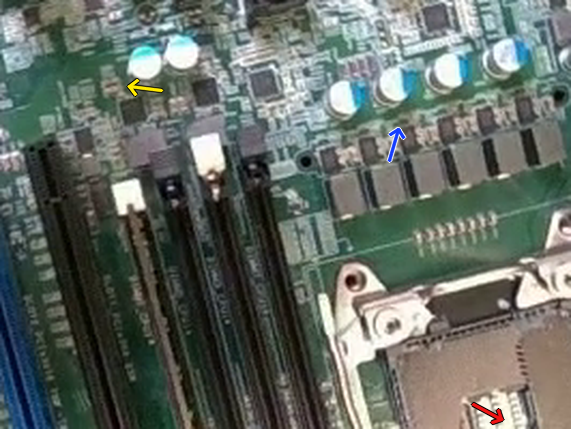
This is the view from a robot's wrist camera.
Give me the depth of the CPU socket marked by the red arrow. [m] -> 0.223 m
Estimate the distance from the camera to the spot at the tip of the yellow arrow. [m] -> 0.215 m
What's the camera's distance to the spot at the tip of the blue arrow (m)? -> 0.223 m
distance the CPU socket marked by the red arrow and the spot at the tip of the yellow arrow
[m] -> 0.128 m
